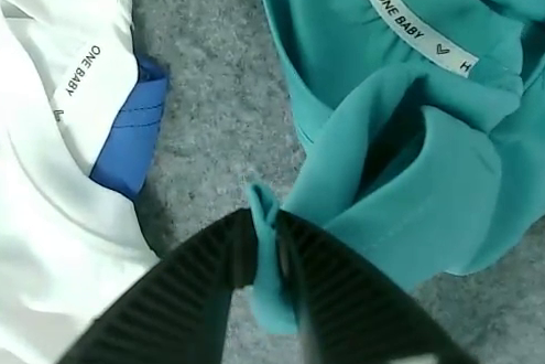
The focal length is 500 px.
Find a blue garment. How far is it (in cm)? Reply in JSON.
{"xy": [129, 135], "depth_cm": 19.7}
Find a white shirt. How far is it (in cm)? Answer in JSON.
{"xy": [18, 96], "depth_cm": 18.8}
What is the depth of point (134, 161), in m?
0.201
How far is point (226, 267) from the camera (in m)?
0.110
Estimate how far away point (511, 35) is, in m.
0.173
